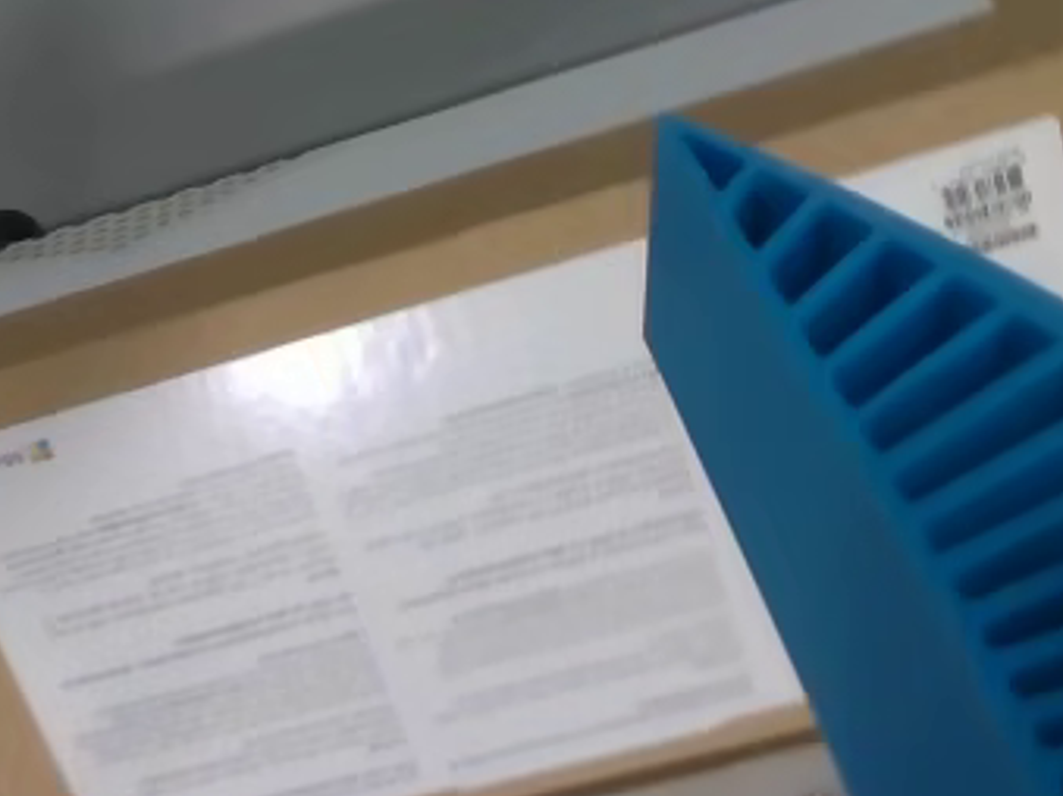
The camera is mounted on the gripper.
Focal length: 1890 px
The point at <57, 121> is 0.0cm above the table.
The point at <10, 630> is 6.2cm above the table.
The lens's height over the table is 40.6cm.
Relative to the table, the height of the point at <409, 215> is 4.6cm.
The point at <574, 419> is 6.2cm above the table.
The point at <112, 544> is 6.2cm above the table.
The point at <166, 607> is 6.2cm above the table.
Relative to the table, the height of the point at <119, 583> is 6.2cm.
